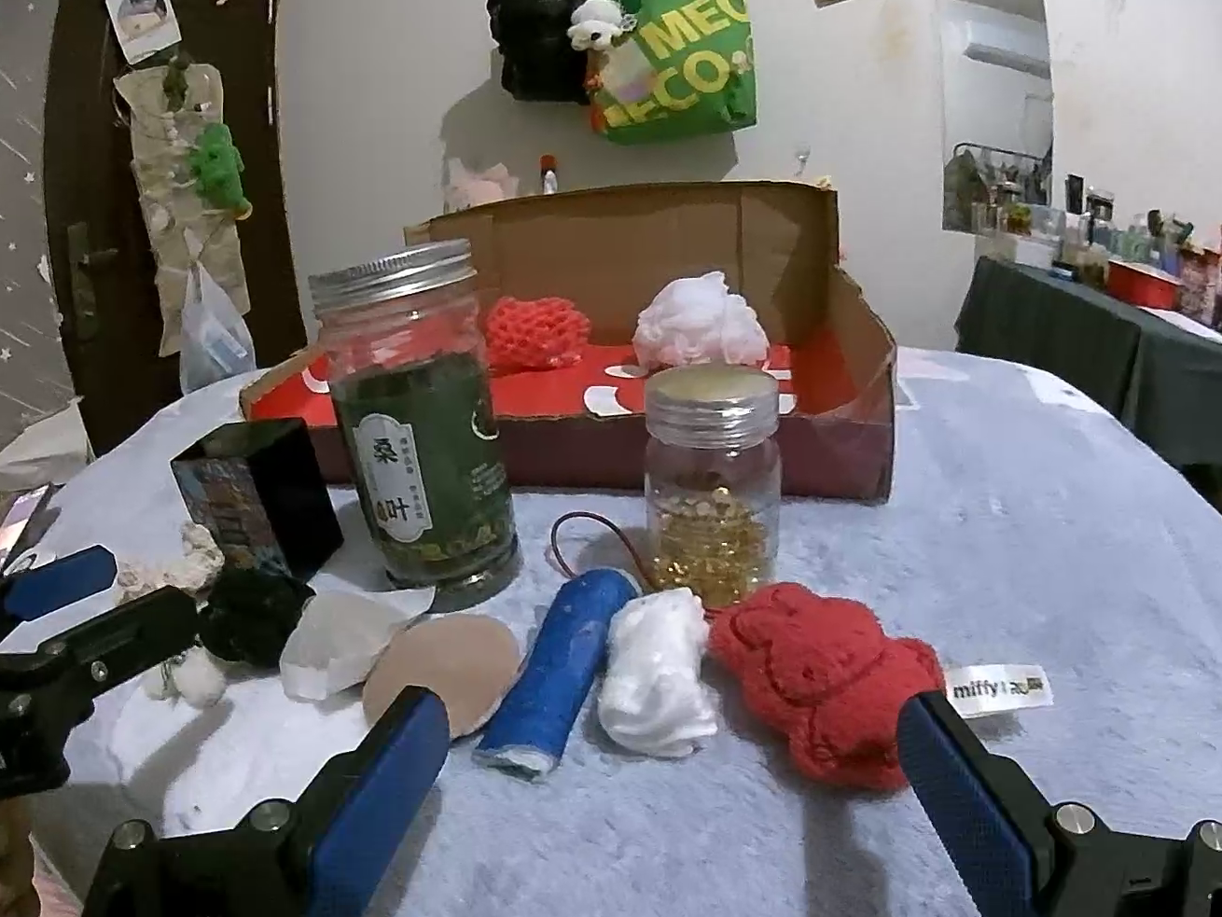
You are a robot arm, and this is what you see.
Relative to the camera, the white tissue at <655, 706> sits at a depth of 13.8 cm.
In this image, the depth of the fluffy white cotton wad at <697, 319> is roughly 36.1 cm.
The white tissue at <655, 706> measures 2.5 cm across.
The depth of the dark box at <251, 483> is 18.6 cm.
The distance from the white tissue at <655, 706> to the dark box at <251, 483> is 18.1 cm.
